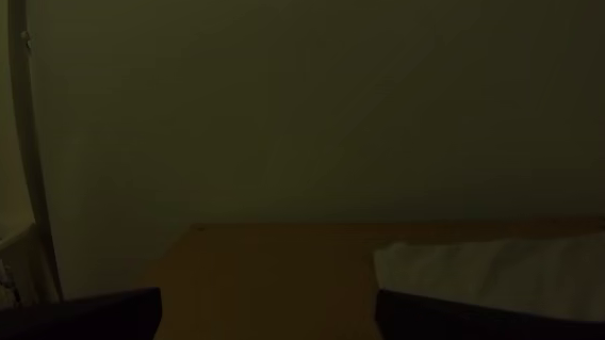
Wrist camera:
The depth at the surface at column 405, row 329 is 8 centimetres.
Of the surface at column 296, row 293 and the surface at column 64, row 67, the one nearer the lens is the surface at column 296, row 293.
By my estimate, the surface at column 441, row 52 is 53 centimetres from the camera.
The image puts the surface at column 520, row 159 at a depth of 55 centimetres.
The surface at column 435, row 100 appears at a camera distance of 55 centimetres.
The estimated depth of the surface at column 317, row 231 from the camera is 52 centimetres.
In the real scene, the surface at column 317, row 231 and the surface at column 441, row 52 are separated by 34 centimetres, point to point.
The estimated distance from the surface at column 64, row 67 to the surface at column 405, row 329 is 72 centimetres.
